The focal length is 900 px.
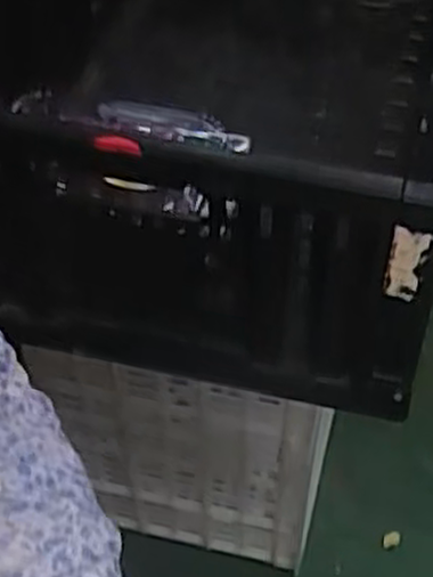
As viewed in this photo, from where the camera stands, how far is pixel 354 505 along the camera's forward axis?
1.32m

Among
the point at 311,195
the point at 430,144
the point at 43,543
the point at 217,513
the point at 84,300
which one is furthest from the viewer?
the point at 217,513

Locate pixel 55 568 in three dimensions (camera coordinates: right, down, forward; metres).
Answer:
(-0.068, 0.118, 0.377)

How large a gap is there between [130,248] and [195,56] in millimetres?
426

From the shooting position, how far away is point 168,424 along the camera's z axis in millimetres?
1041

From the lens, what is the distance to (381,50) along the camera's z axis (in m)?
1.11

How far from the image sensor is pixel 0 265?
26.63 inches

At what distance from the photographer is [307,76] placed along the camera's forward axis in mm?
978

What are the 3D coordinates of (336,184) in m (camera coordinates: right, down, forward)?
(0.068, -0.059, 0.507)

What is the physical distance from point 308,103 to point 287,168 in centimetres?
46.2

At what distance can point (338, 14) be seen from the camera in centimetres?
110.4

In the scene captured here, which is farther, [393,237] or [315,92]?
[315,92]

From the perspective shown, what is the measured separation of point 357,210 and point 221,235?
104 millimetres

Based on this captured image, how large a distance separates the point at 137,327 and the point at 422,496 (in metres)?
0.79

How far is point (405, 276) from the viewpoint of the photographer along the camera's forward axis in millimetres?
544

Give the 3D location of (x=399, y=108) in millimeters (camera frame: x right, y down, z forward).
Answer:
(189, -185, 930)

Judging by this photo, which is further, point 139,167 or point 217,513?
point 217,513

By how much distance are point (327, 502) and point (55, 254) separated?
80.4 centimetres

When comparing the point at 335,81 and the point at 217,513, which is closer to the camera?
the point at 335,81

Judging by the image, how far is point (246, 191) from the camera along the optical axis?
20.90 inches

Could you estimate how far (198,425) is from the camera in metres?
1.01

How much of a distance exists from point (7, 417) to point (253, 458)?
64.8cm

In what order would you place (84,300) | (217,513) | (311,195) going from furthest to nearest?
1. (217,513)
2. (84,300)
3. (311,195)
